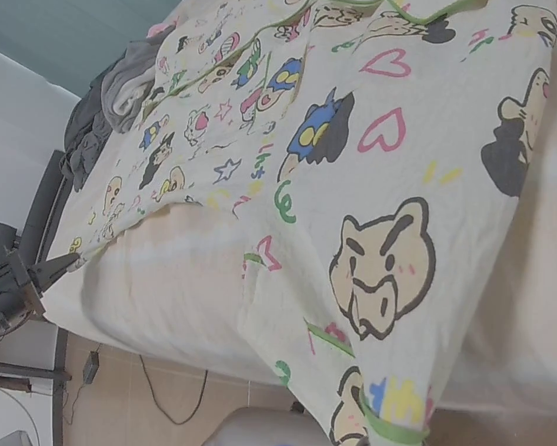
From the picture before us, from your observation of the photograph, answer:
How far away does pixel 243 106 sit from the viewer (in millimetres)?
259

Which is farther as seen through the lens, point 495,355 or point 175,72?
point 175,72

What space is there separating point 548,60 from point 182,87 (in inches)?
16.05

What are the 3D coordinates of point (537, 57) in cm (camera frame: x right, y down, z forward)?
(9.0, -6.9, 8.2)

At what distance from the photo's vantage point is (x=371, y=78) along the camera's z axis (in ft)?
0.43

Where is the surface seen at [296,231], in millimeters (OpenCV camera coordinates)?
(8, 4, 135)

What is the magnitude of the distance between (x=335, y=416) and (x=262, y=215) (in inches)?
3.91

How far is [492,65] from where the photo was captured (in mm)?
92

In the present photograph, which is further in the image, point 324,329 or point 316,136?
point 316,136

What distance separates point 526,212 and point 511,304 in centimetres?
3.3

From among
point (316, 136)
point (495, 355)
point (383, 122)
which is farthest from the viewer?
point (316, 136)

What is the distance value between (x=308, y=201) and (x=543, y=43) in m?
0.12

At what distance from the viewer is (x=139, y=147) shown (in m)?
0.43

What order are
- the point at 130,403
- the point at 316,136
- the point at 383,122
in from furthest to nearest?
1. the point at 130,403
2. the point at 316,136
3. the point at 383,122

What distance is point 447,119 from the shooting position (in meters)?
0.09

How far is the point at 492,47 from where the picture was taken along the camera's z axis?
0.318 ft

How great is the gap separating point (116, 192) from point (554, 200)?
48.5 centimetres

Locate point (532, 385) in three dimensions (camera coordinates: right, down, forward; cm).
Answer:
(8.7, 5.6, 7.1)

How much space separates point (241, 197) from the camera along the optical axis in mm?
181

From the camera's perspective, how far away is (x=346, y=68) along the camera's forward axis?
15.1cm

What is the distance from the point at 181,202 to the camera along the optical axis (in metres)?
0.26

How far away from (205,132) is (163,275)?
133 millimetres

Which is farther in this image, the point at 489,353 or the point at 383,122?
the point at 383,122
